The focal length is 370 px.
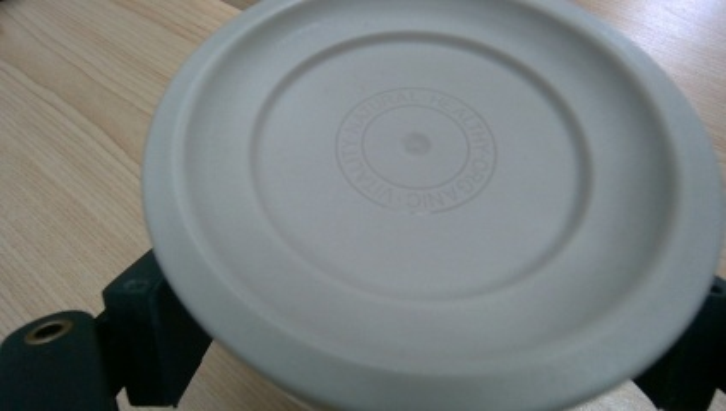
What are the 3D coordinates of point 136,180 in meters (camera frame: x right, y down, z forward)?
(-0.095, -0.010, 0.155)

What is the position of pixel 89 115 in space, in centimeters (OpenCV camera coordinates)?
(-12.9, -4.2, 17.5)

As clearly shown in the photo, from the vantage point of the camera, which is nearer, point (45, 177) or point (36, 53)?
point (45, 177)

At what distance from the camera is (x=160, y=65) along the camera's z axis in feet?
0.629

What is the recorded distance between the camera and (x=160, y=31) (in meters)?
0.206

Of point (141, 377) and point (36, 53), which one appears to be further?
point (36, 53)

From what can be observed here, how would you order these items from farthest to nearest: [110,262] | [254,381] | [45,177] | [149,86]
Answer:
1. [149,86]
2. [45,177]
3. [110,262]
4. [254,381]

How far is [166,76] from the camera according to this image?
18.8cm

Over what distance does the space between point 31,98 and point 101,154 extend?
6.0 centimetres

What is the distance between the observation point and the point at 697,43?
192 mm

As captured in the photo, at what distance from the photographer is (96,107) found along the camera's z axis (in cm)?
17.7

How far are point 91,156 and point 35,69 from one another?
0.077 metres

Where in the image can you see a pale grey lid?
(420, 161)

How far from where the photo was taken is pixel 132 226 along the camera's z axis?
0.144 meters

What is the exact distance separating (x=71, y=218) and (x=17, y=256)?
21 mm

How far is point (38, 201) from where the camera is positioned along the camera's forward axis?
150mm

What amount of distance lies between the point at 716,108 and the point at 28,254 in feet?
0.970

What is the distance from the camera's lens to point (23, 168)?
0.522 feet
